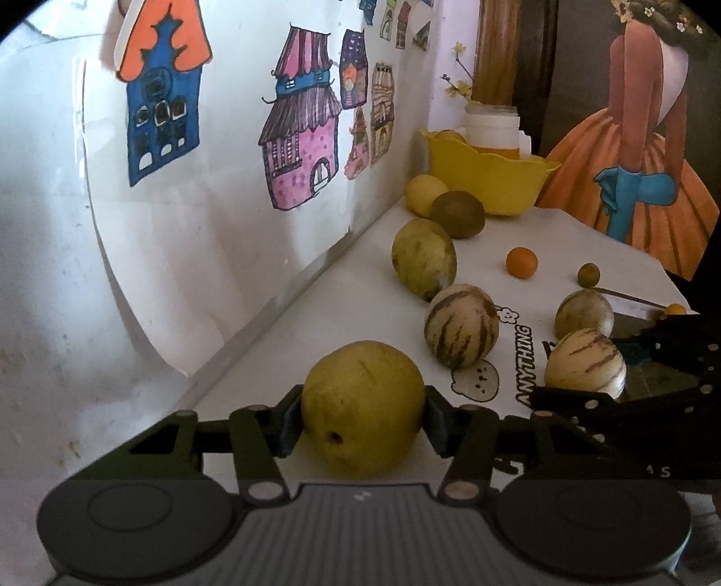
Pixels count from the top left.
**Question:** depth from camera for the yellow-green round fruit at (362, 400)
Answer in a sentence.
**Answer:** The estimated depth of the yellow-green round fruit at (362, 400) from the camera is 11.1 cm.

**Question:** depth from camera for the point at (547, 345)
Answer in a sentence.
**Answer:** The estimated depth of the point at (547, 345) from the camera is 22.7 cm.

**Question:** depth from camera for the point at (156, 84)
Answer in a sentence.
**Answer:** The estimated depth of the point at (156, 84) from the camera is 8.0 cm.

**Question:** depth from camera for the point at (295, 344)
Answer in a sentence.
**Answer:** The estimated depth of the point at (295, 344) from the camera is 20.2 cm.

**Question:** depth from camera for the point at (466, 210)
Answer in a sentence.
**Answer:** The estimated depth of the point at (466, 210) from the camera is 34.4 cm.

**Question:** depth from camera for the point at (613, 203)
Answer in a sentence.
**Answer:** The estimated depth of the point at (613, 203) from the camera is 62.7 cm.

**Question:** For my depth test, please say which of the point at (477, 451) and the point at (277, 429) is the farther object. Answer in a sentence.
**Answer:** Of the point at (477, 451) and the point at (277, 429), the more remote from the camera is the point at (277, 429).

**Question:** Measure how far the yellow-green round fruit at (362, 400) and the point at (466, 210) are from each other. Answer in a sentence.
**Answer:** In the real scene, the yellow-green round fruit at (362, 400) and the point at (466, 210) are separated by 29.6 cm, point to point.

